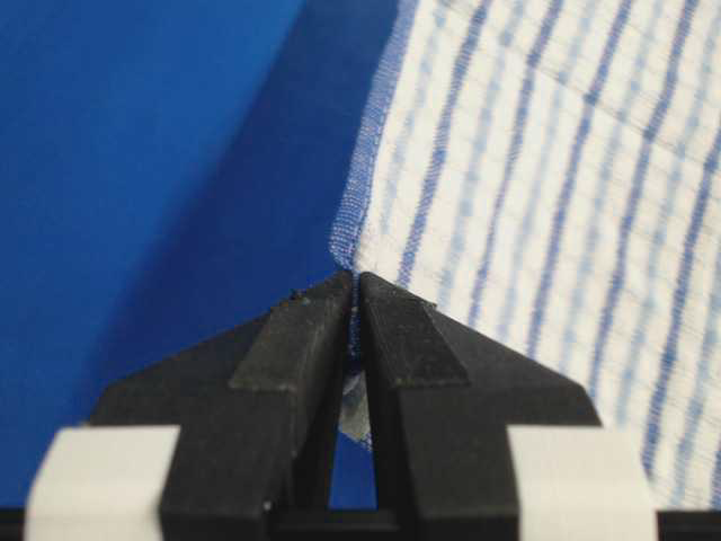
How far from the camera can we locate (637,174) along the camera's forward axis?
0.834ft

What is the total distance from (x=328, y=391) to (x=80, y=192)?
0.513 feet

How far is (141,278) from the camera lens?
0.774 ft

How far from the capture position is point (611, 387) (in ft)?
0.755

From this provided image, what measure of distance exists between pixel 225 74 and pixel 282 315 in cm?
15.9

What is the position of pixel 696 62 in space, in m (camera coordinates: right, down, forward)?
(0.130, -0.076, 0.265)

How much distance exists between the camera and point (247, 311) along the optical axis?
0.762 feet

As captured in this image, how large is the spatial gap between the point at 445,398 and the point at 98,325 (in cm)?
16.5

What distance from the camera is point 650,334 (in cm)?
23.7

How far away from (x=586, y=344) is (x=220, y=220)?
0.128m

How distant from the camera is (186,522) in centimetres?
7.3

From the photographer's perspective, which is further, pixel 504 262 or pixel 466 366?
pixel 504 262

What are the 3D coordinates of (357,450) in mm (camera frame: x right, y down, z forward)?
(3, 56, 219)

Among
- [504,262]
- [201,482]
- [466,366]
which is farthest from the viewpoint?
[504,262]

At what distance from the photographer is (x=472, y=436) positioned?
0.283ft

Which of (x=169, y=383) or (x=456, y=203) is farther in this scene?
(x=456, y=203)

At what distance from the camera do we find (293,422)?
0.091 m

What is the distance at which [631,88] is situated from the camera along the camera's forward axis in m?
0.261

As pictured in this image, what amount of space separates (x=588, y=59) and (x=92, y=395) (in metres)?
0.206

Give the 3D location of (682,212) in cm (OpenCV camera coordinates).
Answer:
(11.8, -1.9, 25.2)

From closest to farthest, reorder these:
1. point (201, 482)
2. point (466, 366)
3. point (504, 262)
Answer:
1. point (201, 482)
2. point (466, 366)
3. point (504, 262)

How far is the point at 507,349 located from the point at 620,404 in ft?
0.456

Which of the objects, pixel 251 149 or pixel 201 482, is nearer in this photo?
pixel 201 482
